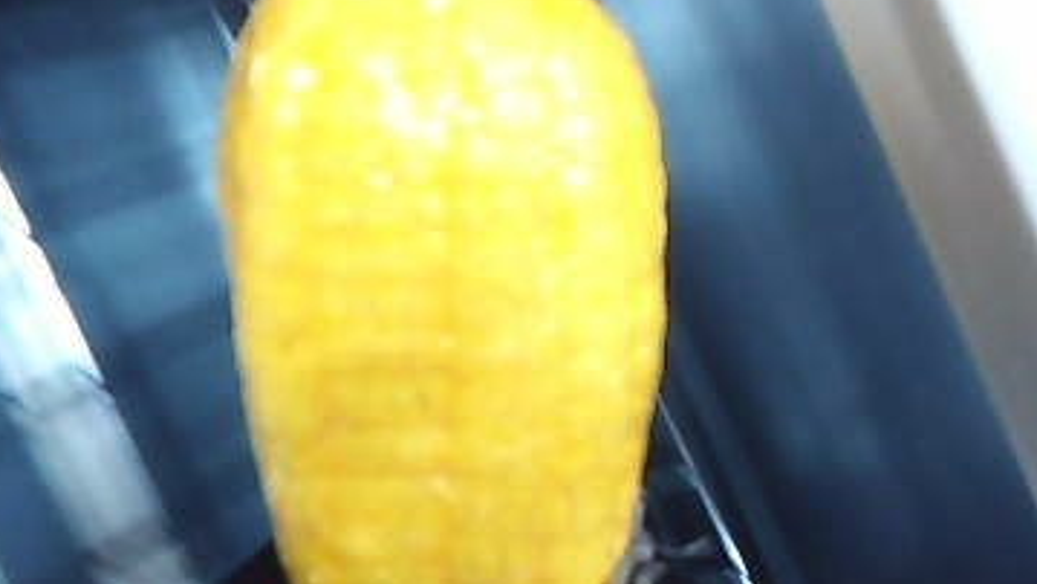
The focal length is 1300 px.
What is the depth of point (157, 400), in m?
0.243
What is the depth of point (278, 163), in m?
0.101
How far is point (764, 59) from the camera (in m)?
0.311
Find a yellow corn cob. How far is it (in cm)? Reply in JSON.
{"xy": [443, 166], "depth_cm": 9.9}
